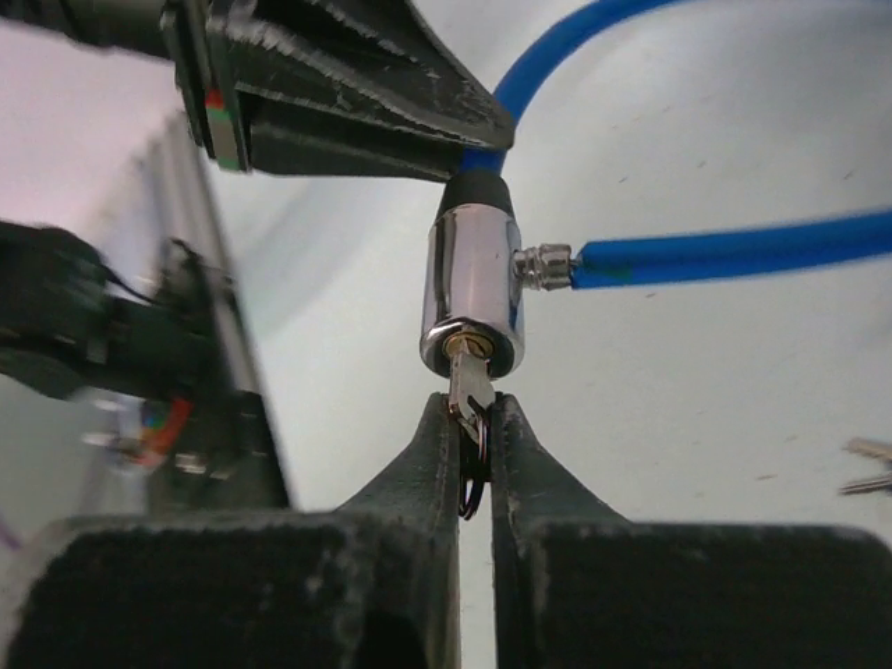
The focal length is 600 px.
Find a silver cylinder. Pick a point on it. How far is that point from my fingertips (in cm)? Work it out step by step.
Where the fingertips would meet: at (479, 406), depth: about 14.9 cm
Silver cylinder: at (474, 240), depth: about 14.2 cm
Ahead = object depth - fingertip depth = 14.2 - 14.9 = -0.7 cm
Right of the fingertips: about -0.1 cm
Down from the fingertips: about -4.0 cm
Straight-line distance = sqrt(ahead^2 + right^2 + down^2) = sqrt((-0.7)^2 + (-0.1)^2 + (-4.0)^2) = 4.1 cm
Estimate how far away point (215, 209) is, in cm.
51.0
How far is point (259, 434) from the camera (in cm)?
38.3
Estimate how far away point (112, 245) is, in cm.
60.3
